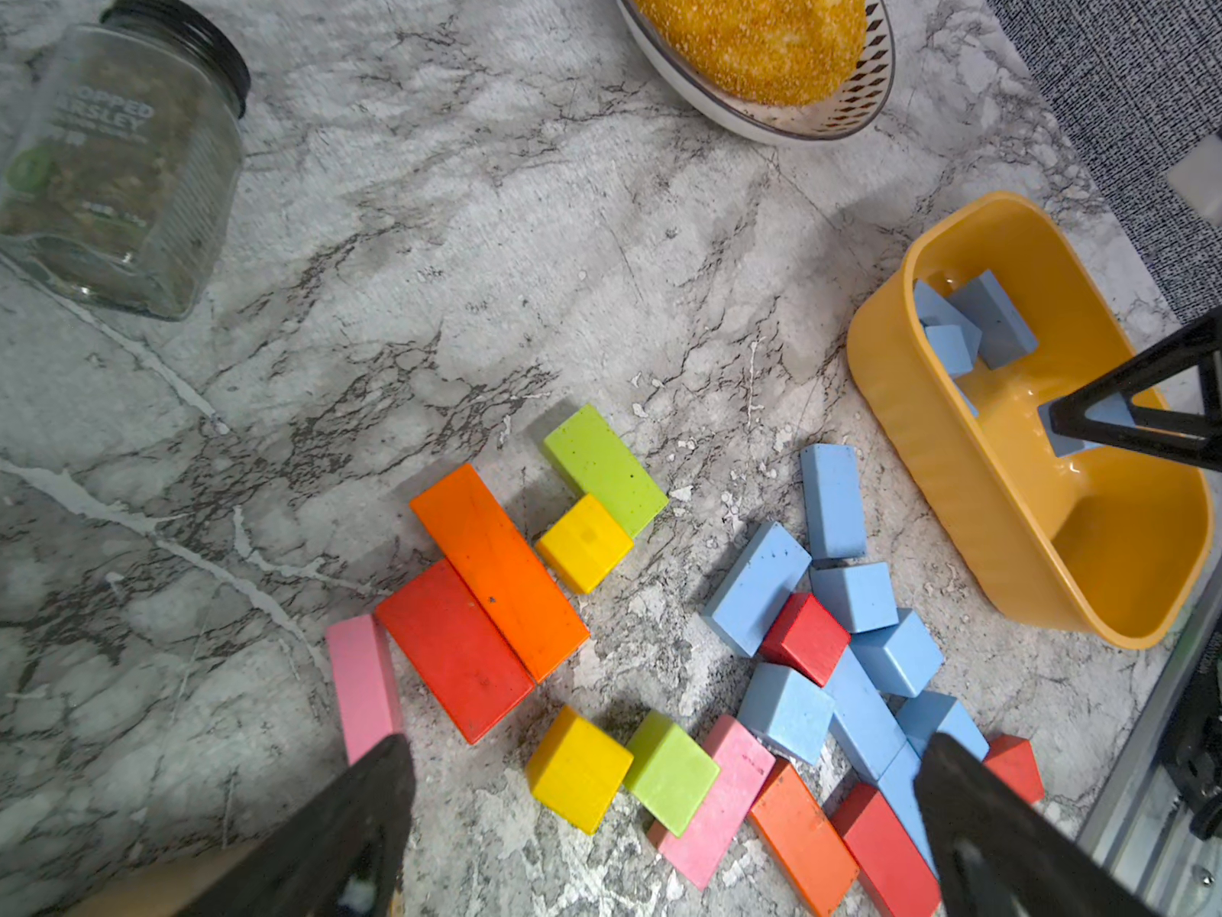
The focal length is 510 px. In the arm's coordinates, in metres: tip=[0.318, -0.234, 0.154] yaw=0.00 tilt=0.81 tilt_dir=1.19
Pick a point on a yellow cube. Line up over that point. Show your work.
Yellow cube: at (577, 766)
Going straight down, the gripper lands at: (545, 680)
Gap right in the image ≈ 0.011 m
Gap up in the image ≈ -0.027 m
Image right, in the arm's axes = (cos(yaw), sin(yaw)) = (cos(0.00), sin(0.00)) = (1.000, 0.000)
Image up, in the arm's axes = (-sin(yaw), cos(yaw)) = (0.000, 1.000)
Move = gap right × image right + gap up × image up = 0.011 × (1.000, 0.000) + (-0.027) × (0.000, 1.000) = (0.011, -0.027) m
Target = tip + move = (0.318, -0.234) + (0.011, -0.027) = (0.329, -0.261) m
Distance to move = √(0.011² + (-0.027)²) = 0.029 m
Lined up already (within 0.02 m)? 0.029 ≥ 0.02, so no
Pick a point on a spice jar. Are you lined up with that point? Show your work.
Spice jar: at (114, 196)
Going straight down, the gripper lands at: (545, 680)
Gap right in the image ≈ -0.154 m
Gap up in the image ≈ 0.149 m
Image right, in the arm's axes = (cos(yaw), sin(yaw)) = (cos(0.00), sin(0.00)) = (1.000, 0.000)
Image up, in the arm's axes = (-sin(yaw), cos(yaw)) = (0.000, 1.000)
Move = gap right × image right + gap up × image up = -0.154 × (1.000, 0.000) + 0.149 × (0.000, 1.000) = (-0.154, 0.149) m
Target = tip + move = (0.318, -0.234) + (-0.154, 0.149) = (0.164, -0.085) m
Distance to move = √((-0.154)² + 0.149²) = 0.214 m
Lined up (within 0.02 m)? 0.214 ≥ 0.02, so no
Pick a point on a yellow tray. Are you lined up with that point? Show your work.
Yellow tray: at (1081, 536)
Going straight down, the gripper lands at: (545, 680)
Gap right in the image ≈ 0.359 m
Gap up in the image ≈ 0.073 m
Image right, in the arm's axes = (cos(yaw), sin(yaw)) = (cos(0.00), sin(0.00)) = (1.000, 0.000)
Image up, in the arm's axes = (-sin(yaw), cos(yaw)) = (0.000, 1.000)
Move = gap right × image right + gap up × image up = 0.359 × (1.000, 0.000) + 0.073 × (0.000, 1.000) = (0.359, 0.073) m
Target = tip + move = (0.318, -0.234) + (0.359, 0.073) = (0.677, -0.161) m
Distance to move = √(0.359² + 0.073²) = 0.366 m
Lined up (within 0.02 m)? 0.366 ≥ 0.02, so no
